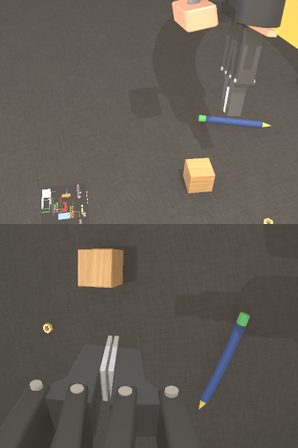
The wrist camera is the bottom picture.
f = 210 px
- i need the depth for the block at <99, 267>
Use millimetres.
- 158 millimetres
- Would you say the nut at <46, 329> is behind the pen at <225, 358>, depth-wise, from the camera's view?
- yes
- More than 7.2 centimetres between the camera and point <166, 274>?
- yes
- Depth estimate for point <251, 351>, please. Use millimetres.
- 192 millimetres
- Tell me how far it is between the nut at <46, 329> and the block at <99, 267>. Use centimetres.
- 11.0 centimetres
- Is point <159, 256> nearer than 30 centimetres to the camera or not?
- yes
